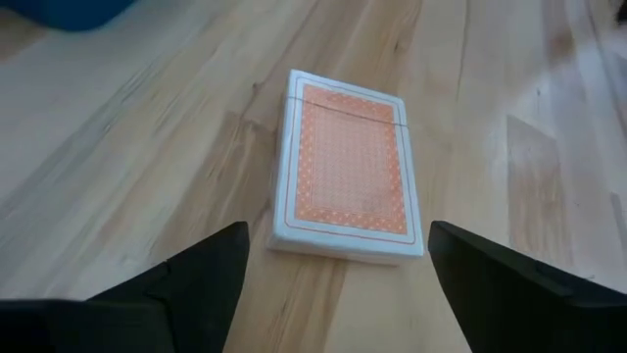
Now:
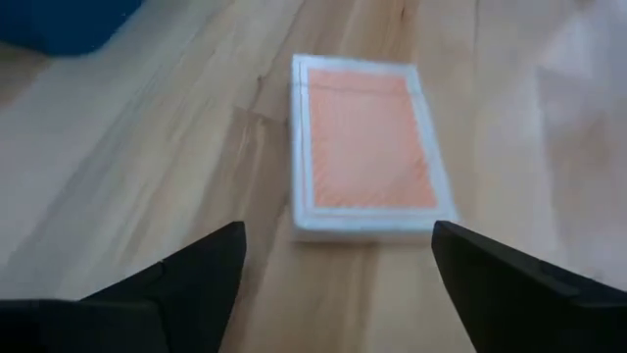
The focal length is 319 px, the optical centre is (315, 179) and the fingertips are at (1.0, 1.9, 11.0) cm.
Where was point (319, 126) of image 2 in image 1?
[308, 142]
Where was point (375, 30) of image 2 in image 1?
[370, 57]
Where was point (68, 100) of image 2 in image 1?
[58, 76]
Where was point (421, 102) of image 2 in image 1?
[404, 133]
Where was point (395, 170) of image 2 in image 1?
[372, 193]
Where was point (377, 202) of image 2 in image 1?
[353, 221]
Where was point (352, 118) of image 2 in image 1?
[339, 138]
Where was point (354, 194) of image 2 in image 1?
[332, 211]
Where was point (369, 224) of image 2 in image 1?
[343, 240]
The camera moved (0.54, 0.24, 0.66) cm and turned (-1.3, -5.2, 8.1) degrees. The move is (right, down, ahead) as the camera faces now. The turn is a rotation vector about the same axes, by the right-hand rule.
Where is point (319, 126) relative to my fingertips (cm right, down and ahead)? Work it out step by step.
Match in image 1: (308, 142)
Lens distortion: small
Without the rotation = (308, 142) rotated by (1.3, 5.2, -8.1) degrees = (331, 134)
Parallax in x = 331 - 319 = 12 px
Pixels from centre = 331 - 315 = 16 px
Depth = (focal length · move right - pixels from centre · move ahead) / parallax = (319 · 0.54 - 16 · 0.66) / 12 = (172.26 - 10.56) / 12 = 161.7 / 12 = 13.5 cm
Right of the camera = (x - centre x) · depth / focal length = (319 - 315) · 13.5 / 319 = 0.2 cm
Down from the camera = (y - centre y) · depth / focal length = (126 - 179) · 13.5 / 319 = -2.2 cm
From the fingertips = (right, down, depth) - fingertips = (0.2, -2.2, 13.5) - (1.0, 1.9, 11.0) = (-0.8, -4.1, 2.5) cm
Between the fingers? no
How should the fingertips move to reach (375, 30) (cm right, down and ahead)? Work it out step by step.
Match in image 1: (370, 57)
Lens distortion: small
Without the rotation = (370, 57) rotated by (1.3, 5.2, -8.1) degrees = (382, 38)
Parallax in y = 38 - 30 = 8 px, too small to triangulate
Estimated depth ≈ 20.6 cm
Right of the camera = (x - centre x) · depth / focal length = (375 - 315) · 20.6 / 319 = 3.9 cm
Down from the camera = (y - centre y) · depth / focal length = (30 - 179) · 20.6 / 319 = -9.6 cm
From the fingertips = (right, down, depth) - fingertips = (3.9, -9.6, 20.6) - (1.0, 1.9, 11.0) = (2.9, -11.5, 9.6) cm
Between the fingers? no
